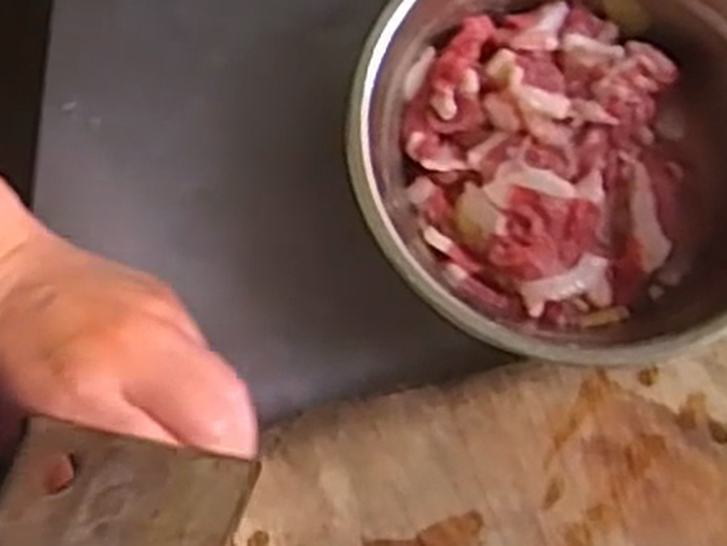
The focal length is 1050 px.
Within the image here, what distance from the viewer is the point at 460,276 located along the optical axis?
0.45 meters

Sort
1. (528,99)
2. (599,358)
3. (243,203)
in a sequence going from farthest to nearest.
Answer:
(243,203)
(528,99)
(599,358)

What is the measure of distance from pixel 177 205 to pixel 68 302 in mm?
121

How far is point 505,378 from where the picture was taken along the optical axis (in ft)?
1.45

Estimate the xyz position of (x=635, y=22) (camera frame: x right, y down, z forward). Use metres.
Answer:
(0.121, -0.111, 0.466)

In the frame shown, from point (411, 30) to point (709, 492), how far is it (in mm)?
228

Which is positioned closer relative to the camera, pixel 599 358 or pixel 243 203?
pixel 599 358

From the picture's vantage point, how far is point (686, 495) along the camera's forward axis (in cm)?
42.9

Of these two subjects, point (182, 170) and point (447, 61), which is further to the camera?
point (182, 170)

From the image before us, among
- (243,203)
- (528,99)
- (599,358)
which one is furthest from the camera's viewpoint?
(243,203)

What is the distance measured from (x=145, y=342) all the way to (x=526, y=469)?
0.17 m

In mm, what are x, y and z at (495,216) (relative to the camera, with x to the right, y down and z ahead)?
(56, -24, 443)

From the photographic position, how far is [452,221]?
17.92 inches

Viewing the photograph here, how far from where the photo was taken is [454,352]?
0.46 meters

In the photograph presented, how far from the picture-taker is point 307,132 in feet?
1.61

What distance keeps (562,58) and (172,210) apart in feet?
0.63

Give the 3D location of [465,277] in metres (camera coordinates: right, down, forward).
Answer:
(0.044, 0.002, 0.450)

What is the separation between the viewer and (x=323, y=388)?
0.47 meters

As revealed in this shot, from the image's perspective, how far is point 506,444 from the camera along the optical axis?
434 mm

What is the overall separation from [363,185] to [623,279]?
12.3 cm

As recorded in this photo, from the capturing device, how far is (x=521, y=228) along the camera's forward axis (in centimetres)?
44.0

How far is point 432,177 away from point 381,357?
8.2cm
